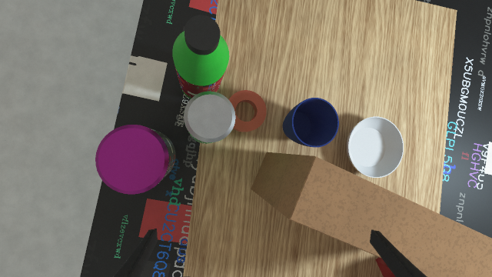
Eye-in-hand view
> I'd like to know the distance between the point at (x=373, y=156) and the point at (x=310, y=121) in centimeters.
12.3
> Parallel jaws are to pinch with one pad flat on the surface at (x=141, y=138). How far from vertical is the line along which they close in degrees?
0
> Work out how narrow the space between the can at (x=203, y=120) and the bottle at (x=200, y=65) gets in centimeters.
1.0
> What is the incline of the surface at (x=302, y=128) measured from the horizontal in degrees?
0
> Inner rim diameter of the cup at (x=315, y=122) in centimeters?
6.2
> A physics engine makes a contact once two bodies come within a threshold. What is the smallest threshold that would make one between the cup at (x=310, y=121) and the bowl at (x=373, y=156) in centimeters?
4.9
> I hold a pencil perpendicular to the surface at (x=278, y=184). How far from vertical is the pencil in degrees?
90
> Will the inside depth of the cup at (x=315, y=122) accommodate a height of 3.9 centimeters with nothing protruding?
yes
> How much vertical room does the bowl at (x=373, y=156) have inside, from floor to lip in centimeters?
2.2
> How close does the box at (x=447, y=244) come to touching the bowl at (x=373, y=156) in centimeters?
2.8
